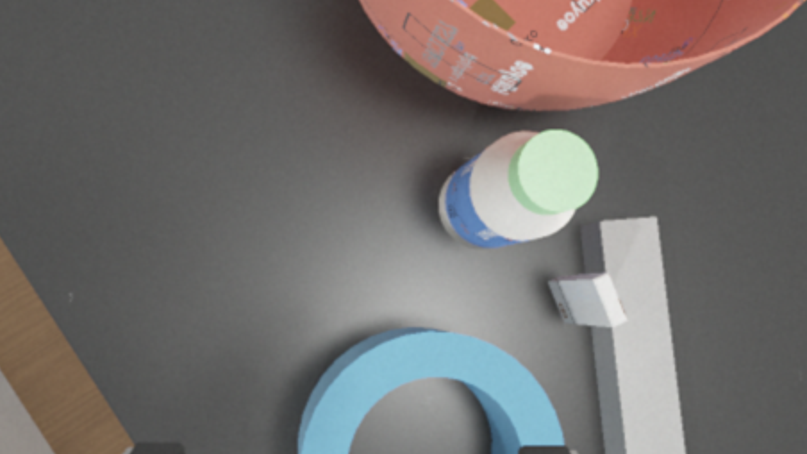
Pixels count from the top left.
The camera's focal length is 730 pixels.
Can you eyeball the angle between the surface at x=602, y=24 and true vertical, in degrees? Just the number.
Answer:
90
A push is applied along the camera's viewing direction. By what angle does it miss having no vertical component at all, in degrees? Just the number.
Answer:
79
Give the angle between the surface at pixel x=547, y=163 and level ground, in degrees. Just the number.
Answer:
0
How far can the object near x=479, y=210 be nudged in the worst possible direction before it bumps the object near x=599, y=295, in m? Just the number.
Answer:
0.03
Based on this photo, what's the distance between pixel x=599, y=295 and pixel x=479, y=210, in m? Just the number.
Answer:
0.07
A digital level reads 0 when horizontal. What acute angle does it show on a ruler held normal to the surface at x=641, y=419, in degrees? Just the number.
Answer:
90
